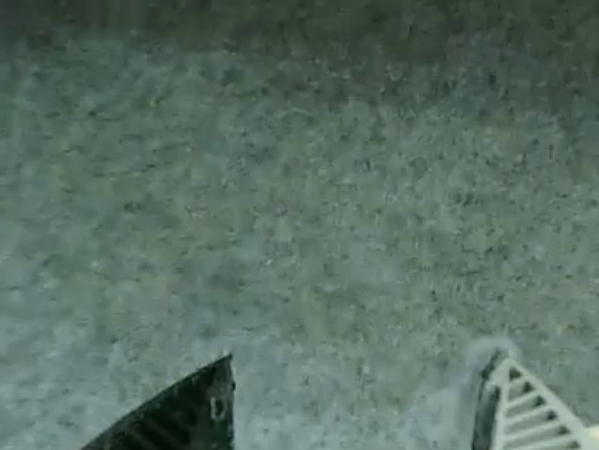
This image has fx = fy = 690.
Estimate depth: the surface at (382, 130).
A: 0.207 m
B: 0.097 m
C: 0.046 m
D: 0.021 m
Answer: A
Estimate depth: the surface at (268, 282).
A: 0.191 m
B: 0.080 m
C: 0.123 m
Answer: A
Estimate depth: the surface at (579, 165).
A: 0.196 m
B: 0.125 m
Answer: A
Estimate depth: the surface at (188, 427).
A: 0.223 m
B: 0.058 m
C: 0.114 m
Answer: C
